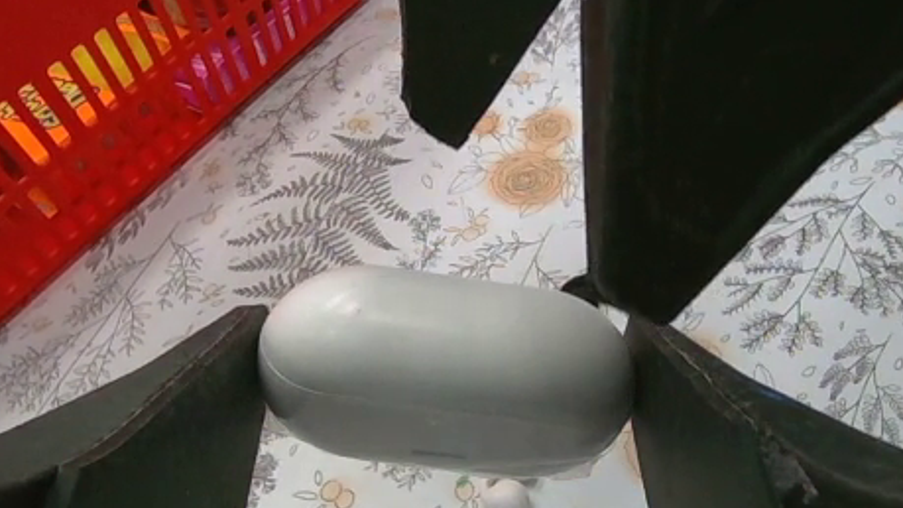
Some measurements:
gripper aperture needed for the white charging case at pixel x=390, y=365?
[a] 5.7 cm
[b] 3.3 cm
Answer:
b
How far is the white charging case at pixel x=390, y=365 from where the picture was taken?
[a] 12.3 cm
[b] 18.1 cm
Answer:
a
How long is the white charging case at pixel x=390, y=365?
[a] 6.2 cm
[b] 9.8 cm
[c] 15.5 cm
Answer:
a
